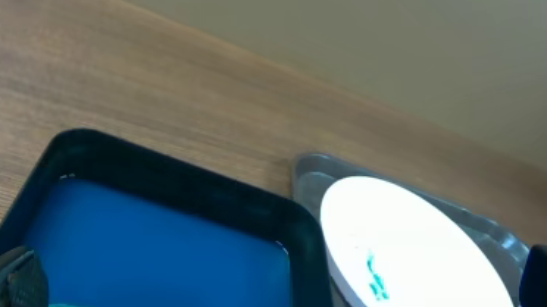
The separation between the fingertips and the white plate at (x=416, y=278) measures 34.6 cm.
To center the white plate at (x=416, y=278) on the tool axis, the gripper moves 11.2 cm to the right and 23.7 cm down.
